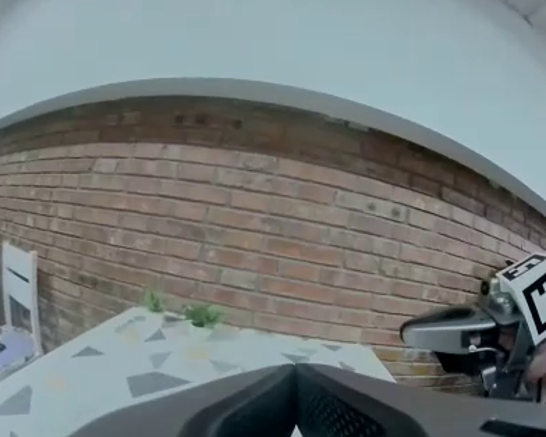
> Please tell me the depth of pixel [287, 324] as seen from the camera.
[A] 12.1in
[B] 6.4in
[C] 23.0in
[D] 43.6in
C
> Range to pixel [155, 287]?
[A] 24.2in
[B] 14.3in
A
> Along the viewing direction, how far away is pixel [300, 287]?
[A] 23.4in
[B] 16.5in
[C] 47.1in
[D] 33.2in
A
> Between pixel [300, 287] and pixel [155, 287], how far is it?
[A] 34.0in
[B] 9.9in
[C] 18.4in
C
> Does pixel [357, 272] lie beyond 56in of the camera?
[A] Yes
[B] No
B
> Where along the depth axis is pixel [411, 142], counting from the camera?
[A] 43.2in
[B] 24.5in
B
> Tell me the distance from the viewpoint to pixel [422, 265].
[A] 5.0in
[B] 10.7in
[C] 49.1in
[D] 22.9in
D
